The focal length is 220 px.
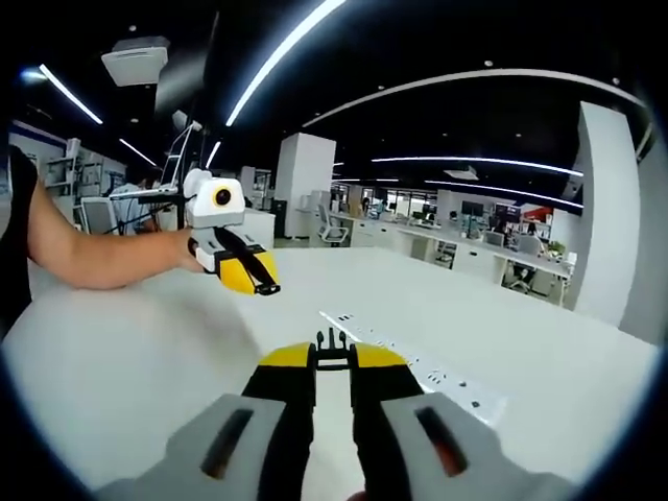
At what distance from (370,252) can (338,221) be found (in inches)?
113.49

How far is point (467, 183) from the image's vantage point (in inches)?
176.62

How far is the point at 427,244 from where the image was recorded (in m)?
2.978

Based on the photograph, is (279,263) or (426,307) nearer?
(426,307)

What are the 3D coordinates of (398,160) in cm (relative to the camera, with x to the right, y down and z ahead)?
(155.7, -212.1, 478.6)

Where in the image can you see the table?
(125, 355)

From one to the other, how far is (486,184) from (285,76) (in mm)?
4926

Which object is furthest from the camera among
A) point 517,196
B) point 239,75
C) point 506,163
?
point 517,196

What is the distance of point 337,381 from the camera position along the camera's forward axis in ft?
0.658

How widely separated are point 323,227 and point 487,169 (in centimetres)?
414.0

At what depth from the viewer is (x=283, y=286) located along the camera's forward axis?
44.3 centimetres

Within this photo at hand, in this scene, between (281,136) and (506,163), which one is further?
(281,136)

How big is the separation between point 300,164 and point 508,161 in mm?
4555

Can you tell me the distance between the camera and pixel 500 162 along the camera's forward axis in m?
3.328

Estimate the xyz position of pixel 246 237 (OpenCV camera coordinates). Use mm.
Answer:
(-118, -16, 287)

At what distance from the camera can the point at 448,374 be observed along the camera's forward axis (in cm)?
21.0

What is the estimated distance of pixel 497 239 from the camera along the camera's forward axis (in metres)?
3.020

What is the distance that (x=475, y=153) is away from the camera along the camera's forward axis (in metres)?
3.595
